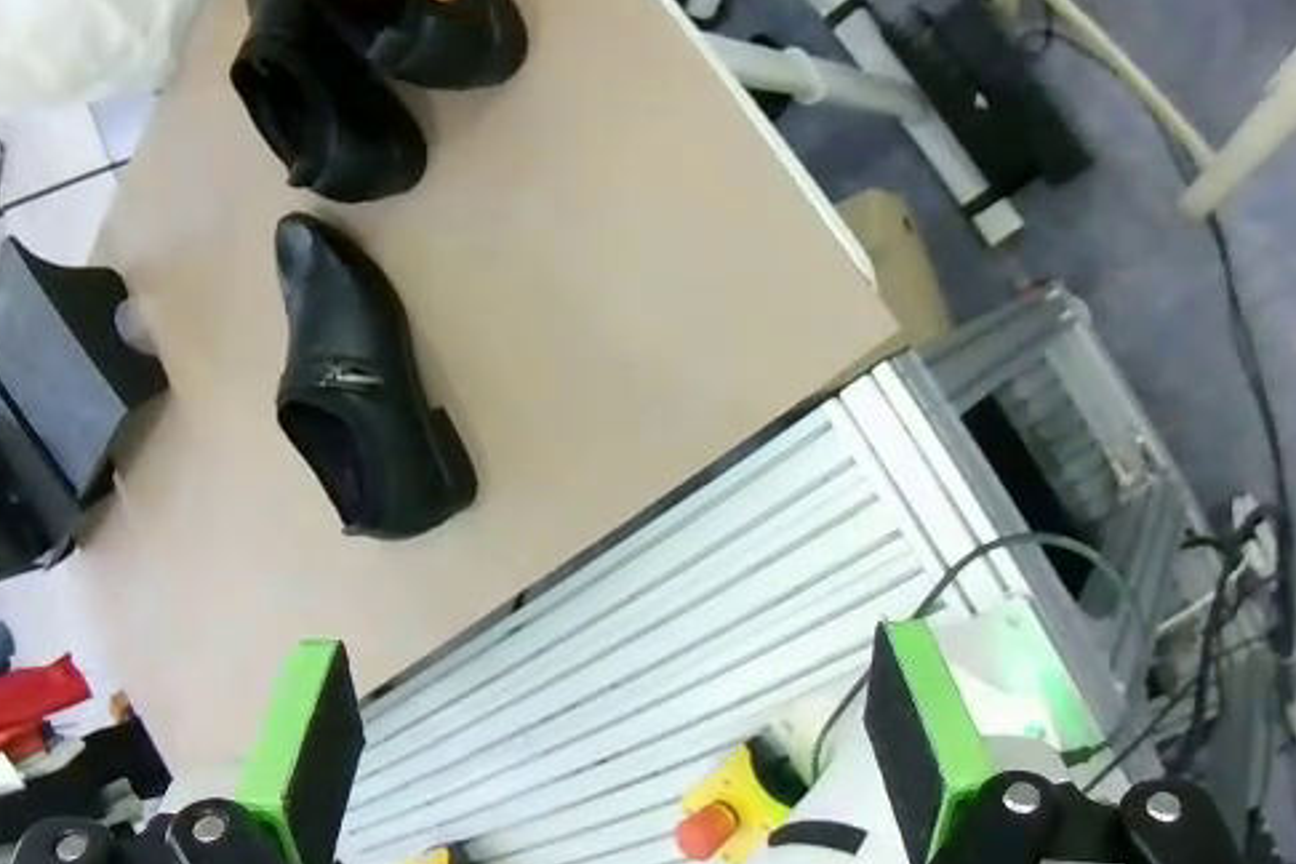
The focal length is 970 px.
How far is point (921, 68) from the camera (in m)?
1.264
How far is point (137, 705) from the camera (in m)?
1.224
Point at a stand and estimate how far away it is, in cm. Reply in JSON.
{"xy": [52, 372], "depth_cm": 95.4}
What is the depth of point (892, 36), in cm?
129.6
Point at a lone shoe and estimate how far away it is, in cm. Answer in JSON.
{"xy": [364, 388], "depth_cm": 65.8}
